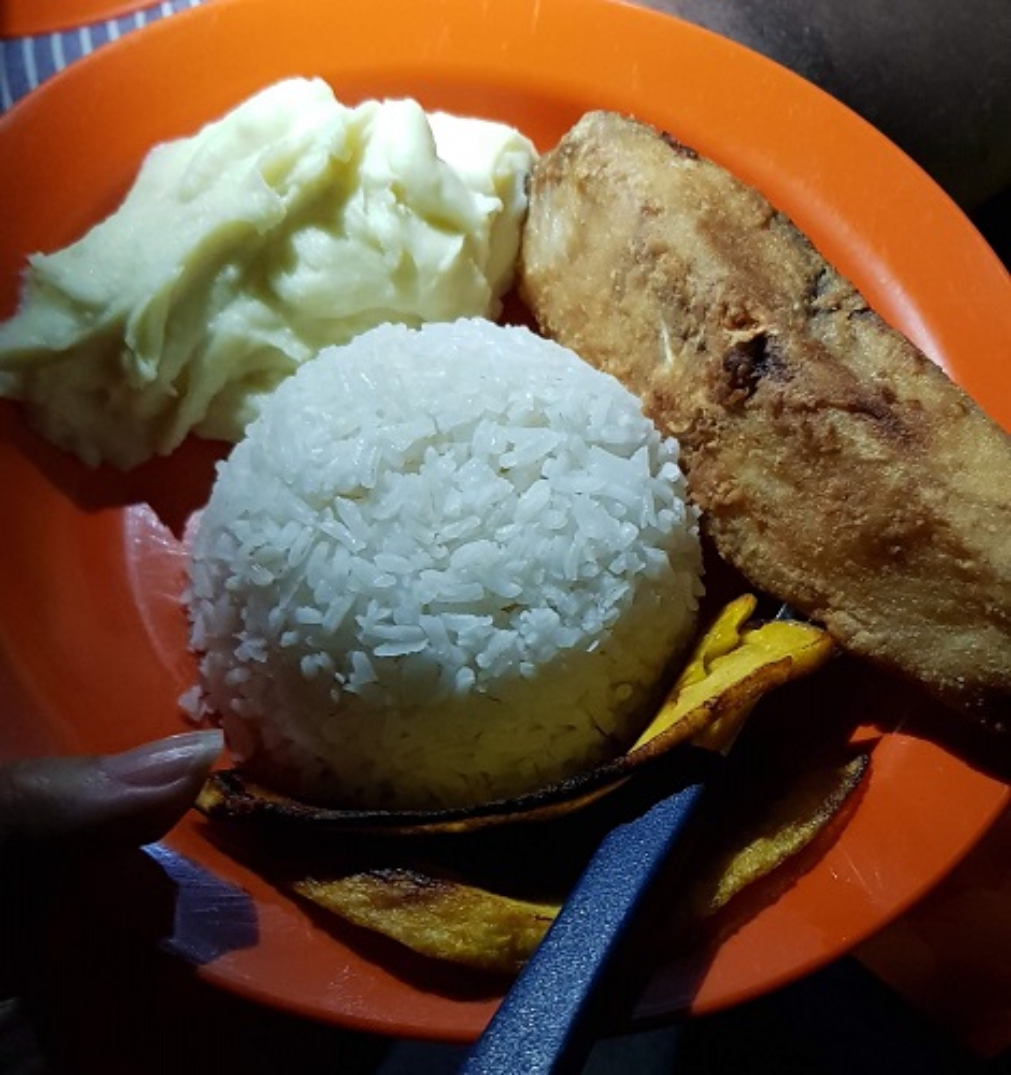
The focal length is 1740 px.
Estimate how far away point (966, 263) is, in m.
0.429
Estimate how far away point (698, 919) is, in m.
0.338
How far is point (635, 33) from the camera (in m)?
0.456
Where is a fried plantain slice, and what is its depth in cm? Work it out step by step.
Pixel: (678, 719)
Edge pixels: (205, 813), (829, 654)
Apparent size = √((829 − 205)² + (813 − 654)²) = 644 px
Physical size ≈ 13.0 cm
Depth = focal length × physical size / apparent size = 1740 × 13.0 / 644 = 35.1 cm
